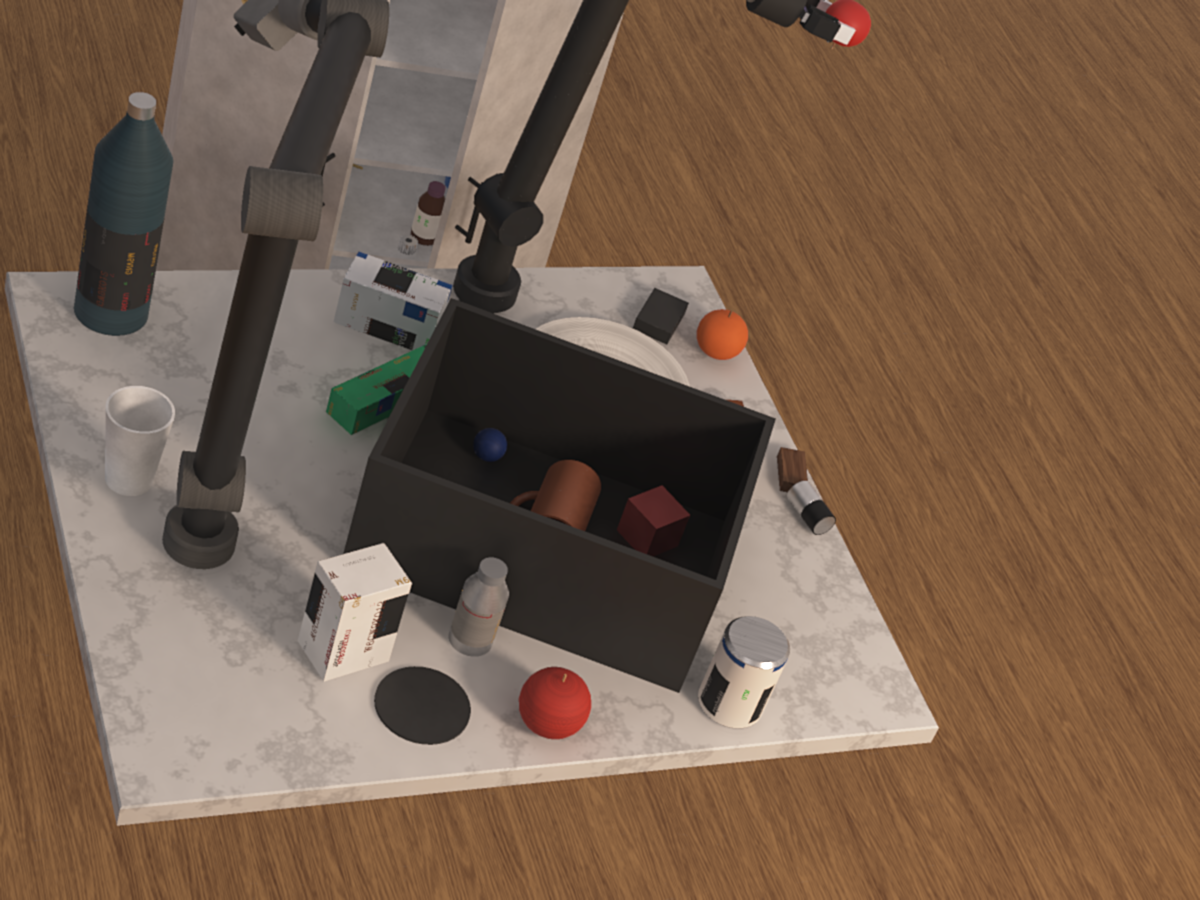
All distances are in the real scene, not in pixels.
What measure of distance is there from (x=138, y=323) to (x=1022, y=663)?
1870 mm

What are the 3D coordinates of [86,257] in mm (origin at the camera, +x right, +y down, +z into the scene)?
(-593, -222, 2672)

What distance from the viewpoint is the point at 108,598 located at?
2439 millimetres

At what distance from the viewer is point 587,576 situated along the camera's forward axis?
247.4 centimetres

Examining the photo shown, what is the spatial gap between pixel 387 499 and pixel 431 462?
0.783ft

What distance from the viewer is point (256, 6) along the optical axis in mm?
2539

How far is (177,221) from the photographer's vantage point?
3.874m

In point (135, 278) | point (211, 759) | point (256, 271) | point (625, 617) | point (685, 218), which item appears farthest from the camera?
point (685, 218)

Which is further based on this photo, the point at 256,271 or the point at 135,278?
the point at 135,278

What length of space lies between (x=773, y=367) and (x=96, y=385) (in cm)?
197.7

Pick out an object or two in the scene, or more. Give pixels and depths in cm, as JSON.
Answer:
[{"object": "ball", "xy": [490, 444], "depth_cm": 270.8}, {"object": "coaster", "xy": [422, 705], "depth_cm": 243.8}]

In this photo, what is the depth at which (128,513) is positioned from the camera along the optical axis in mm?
2534

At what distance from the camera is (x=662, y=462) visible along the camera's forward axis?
2.733 m

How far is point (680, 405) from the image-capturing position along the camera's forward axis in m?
2.673

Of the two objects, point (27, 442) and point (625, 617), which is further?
point (27, 442)

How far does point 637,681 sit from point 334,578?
381 mm

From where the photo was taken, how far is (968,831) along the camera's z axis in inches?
145.29

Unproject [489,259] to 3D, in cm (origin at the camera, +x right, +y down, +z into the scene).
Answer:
(-13.8, -23.9, 289.8)
